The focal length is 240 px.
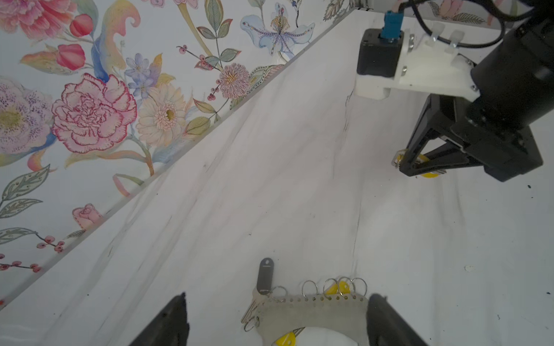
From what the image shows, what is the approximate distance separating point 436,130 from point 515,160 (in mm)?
55

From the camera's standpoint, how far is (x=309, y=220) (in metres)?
0.39

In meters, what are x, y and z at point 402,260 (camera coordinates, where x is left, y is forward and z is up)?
(-0.164, 0.320, -0.106)

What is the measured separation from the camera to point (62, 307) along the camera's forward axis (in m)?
0.45

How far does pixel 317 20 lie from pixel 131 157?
616mm

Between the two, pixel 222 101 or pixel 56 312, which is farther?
pixel 222 101

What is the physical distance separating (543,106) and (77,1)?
1.981 ft

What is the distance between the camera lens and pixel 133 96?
51.4 cm

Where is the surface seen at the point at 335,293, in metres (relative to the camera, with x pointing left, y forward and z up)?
(-0.077, 0.324, -0.148)

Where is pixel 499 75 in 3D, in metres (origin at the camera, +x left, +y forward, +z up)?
(-0.159, 0.173, 0.065)

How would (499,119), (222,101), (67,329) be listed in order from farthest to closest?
(222,101), (67,329), (499,119)

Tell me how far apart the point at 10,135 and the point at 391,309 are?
24.04 inches

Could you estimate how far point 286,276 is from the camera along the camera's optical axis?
35.4 cm

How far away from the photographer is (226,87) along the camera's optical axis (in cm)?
63.4

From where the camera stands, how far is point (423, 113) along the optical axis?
237 mm

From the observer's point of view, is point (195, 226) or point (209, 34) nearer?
point (195, 226)

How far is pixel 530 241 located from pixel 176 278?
487 millimetres

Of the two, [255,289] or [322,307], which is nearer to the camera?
[322,307]

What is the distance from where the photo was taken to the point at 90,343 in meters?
0.39

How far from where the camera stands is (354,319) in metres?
0.30

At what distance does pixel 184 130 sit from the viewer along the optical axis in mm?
613

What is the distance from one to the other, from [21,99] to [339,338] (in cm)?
59.9

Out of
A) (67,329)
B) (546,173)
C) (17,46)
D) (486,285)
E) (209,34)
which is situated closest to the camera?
(486,285)
